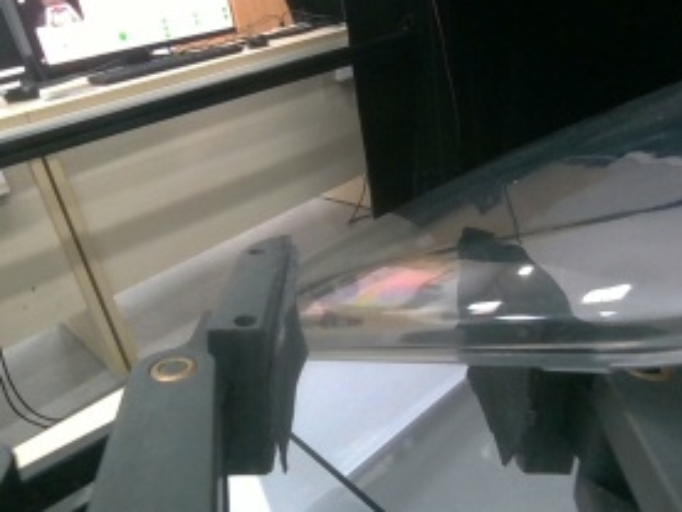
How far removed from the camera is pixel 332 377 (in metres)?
0.307

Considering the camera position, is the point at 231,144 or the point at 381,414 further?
the point at 231,144

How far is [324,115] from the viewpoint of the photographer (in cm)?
168.3

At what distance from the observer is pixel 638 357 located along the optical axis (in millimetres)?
72

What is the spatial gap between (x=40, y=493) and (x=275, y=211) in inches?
63.70

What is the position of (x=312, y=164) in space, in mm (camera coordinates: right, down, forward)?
(-92, -292, 1710)

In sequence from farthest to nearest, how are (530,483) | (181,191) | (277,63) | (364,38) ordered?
(181,191), (364,38), (277,63), (530,483)

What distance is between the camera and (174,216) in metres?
1.440

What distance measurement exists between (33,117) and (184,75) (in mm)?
385

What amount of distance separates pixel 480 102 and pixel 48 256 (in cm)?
114.0

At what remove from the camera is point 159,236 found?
1.427 metres

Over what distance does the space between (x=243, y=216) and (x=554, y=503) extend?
1438 millimetres

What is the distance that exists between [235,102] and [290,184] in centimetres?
31.6

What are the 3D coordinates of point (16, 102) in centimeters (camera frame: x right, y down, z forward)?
(-78.6, -37.1, 126.3)

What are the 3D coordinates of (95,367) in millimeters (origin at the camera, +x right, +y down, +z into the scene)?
(-691, 312, 1489)

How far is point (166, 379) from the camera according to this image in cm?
7.0

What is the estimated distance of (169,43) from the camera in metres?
1.570

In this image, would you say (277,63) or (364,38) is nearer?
(277,63)

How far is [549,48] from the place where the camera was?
127.0 centimetres

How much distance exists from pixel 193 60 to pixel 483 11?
0.771 meters

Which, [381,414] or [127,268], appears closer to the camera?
[381,414]

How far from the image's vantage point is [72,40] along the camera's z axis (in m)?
1.416

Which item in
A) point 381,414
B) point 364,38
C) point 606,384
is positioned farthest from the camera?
point 364,38
